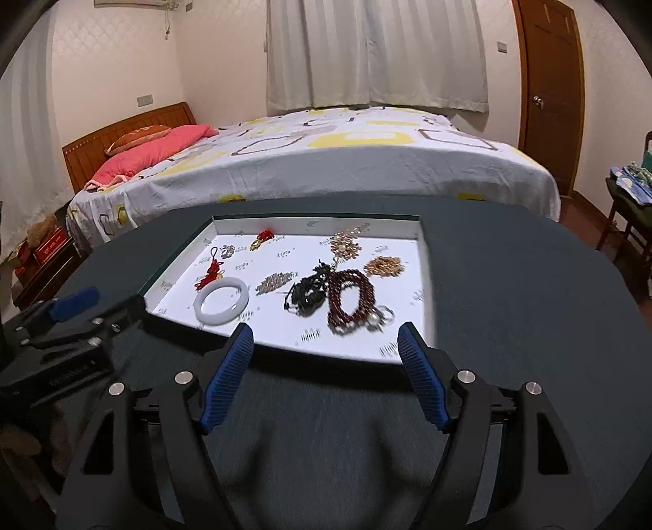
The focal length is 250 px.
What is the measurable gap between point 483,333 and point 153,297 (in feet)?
1.254

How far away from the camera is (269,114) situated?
1.722 m

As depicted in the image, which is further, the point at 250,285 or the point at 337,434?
the point at 250,285

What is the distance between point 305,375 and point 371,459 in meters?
0.089

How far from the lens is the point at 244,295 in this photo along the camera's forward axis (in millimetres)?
264

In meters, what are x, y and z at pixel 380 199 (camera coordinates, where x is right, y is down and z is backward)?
(0.108, -0.123, -0.476)

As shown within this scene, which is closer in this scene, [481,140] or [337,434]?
[337,434]

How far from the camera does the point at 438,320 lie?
0.725 ft

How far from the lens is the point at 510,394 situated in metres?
0.067

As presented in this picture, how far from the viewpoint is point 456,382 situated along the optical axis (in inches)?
2.79

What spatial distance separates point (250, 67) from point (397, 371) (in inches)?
87.21

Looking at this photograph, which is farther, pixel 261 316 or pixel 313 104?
pixel 313 104

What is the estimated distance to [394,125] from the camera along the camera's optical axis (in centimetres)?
76.2

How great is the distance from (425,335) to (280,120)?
1594mm

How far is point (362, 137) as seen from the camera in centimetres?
58.3

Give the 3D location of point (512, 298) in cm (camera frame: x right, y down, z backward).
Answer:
(20.9, 4.1, -22.3)

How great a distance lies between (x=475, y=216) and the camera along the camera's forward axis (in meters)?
0.381
